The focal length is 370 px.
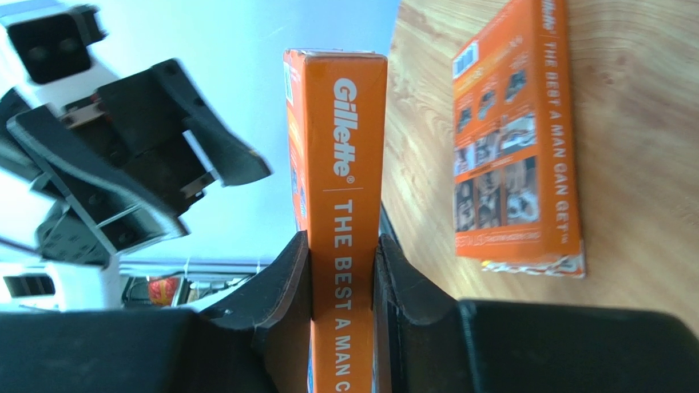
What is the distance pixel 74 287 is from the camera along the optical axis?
37.4 cm

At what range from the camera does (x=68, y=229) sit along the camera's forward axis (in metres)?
0.322

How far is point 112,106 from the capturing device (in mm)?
246

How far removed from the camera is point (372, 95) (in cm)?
10.7

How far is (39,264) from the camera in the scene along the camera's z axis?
0.747m

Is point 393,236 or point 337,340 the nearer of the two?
point 337,340

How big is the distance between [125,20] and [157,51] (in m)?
0.059

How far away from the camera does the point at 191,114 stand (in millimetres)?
254

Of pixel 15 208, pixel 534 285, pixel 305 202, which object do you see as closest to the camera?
pixel 305 202

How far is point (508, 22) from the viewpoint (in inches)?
10.04

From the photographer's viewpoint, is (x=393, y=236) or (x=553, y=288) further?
(x=393, y=236)

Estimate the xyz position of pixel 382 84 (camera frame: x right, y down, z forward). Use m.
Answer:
(0.009, -0.032, 0.106)

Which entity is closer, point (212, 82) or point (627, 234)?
point (627, 234)

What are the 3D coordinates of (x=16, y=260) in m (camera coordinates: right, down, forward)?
(-0.696, 0.134, 0.747)

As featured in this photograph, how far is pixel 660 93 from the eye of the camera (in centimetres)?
17.9

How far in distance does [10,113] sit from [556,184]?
0.377 meters

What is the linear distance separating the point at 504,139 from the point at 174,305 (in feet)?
2.775

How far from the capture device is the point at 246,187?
29.25 inches

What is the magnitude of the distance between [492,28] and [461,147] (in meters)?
0.090

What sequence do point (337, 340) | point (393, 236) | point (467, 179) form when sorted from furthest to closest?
point (393, 236) → point (467, 179) → point (337, 340)

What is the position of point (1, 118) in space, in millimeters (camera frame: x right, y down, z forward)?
(-256, -57, 263)

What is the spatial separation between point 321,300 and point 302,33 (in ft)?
1.859

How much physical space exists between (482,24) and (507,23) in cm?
8.3
